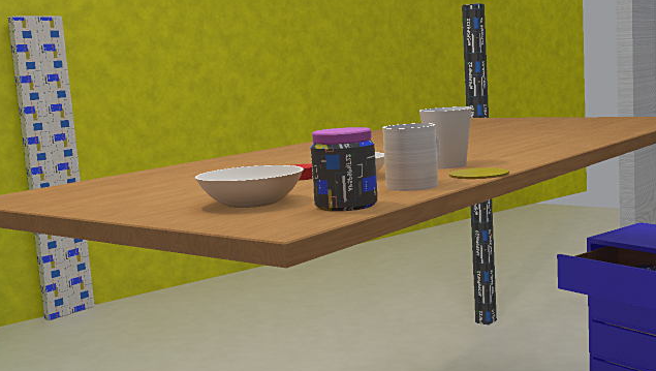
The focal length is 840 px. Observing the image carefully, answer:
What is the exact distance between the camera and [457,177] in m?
1.334

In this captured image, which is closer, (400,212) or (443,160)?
(400,212)

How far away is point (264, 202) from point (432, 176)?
25.6 centimetres

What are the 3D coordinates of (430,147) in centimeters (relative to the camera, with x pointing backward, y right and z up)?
(-124.5, 15.2, 5.7)

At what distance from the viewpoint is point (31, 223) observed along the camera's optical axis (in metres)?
1.282

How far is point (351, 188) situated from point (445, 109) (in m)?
0.472

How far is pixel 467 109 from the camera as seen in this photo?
1.442m

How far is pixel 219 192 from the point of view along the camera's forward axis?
1.171 meters

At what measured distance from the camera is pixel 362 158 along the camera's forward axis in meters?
1.105

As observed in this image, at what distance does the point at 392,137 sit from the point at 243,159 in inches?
25.02

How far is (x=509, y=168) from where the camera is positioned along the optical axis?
1.401 meters

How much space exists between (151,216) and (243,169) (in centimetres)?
17.7

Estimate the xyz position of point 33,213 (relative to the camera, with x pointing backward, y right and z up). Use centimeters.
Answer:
(-127.7, -43.9, -4.2)

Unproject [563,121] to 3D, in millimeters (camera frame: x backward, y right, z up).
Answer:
(-2227, 632, 172)

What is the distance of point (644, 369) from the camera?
227.5cm

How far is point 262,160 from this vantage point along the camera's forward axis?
5.811 feet

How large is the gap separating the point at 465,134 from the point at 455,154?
0.128ft

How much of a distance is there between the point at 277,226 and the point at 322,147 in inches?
5.27

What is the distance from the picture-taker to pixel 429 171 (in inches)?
49.08
